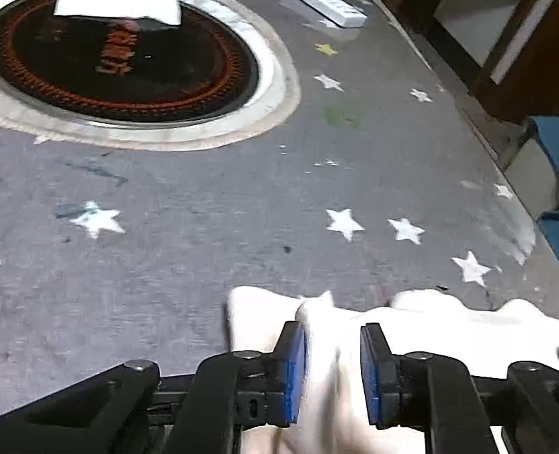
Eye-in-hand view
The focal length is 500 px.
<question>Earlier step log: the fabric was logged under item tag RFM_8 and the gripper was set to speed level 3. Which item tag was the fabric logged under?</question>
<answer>The fabric was logged under item tag RFM_8.</answer>
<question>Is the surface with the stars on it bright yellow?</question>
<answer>No, it is grey.</answer>
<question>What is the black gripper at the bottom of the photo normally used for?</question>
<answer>Grasping and moving objects</answer>
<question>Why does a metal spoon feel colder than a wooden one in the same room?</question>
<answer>Metal conducts heat away from your hand faster than wood does.</answer>
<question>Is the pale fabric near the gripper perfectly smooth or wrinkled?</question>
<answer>The pale fabric is wrinkled, with raised folds.</answer>
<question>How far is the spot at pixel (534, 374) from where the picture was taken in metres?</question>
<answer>Approx. 0.09 m</answer>
